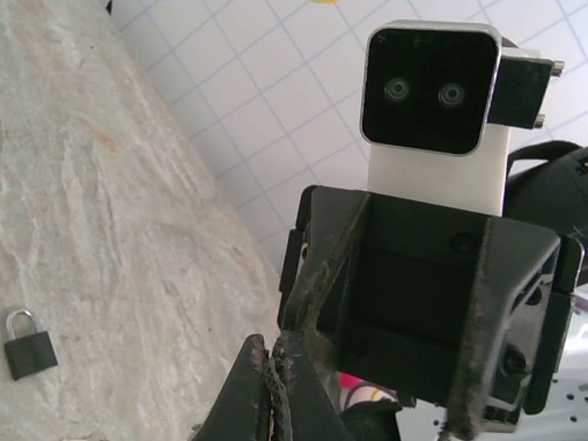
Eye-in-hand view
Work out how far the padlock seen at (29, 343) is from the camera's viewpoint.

32.4 cm.

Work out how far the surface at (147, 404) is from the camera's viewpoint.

40.4 cm.

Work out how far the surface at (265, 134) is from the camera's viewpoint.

73.6 cm.

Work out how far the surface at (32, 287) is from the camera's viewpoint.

35.6 cm.

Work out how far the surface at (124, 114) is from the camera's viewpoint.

56.8 cm.

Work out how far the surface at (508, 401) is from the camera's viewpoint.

14.0 cm.

